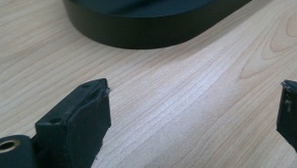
[request] Determine whether the surface at 44,30 or the tray seen at 160,23 is closer to the camera. Answer in a sentence.
[reply] Comparing the surface at 44,30 with the tray seen at 160,23, the nearer to the camera is the tray seen at 160,23.
[request] does the surface at 261,94 sit further than 0.3 m away from the lens
Yes or no?
[reply] no
[request] What depth does the camera see the surface at 117,78 at? Answer in a sentence.
[reply] Judging by eye, the surface at 117,78 is 0.166 m from the camera.
[request] Estimate how far from the lens the surface at 197,46 is. Answer in a sentence.
[reply] From the lens, the surface at 197,46 is about 0.184 m away.
[request] I'd like the distance from the camera to the surface at 266,161. Tell me briefly.
[reply] The surface at 266,161 is at a depth of 0.122 m.
[request] From where the camera stands, is the surface at 222,58 or the surface at 108,140 closer? Answer in a sentence.
[reply] Between the surface at 222,58 and the surface at 108,140, the one closer to the camera is the surface at 108,140.
